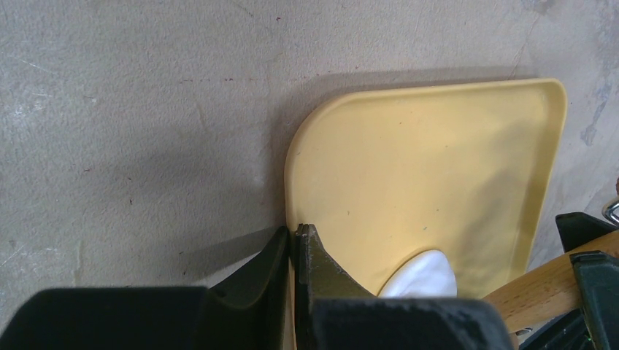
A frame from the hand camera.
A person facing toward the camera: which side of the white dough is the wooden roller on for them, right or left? left
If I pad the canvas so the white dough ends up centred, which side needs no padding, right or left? left
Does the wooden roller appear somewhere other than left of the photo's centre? yes
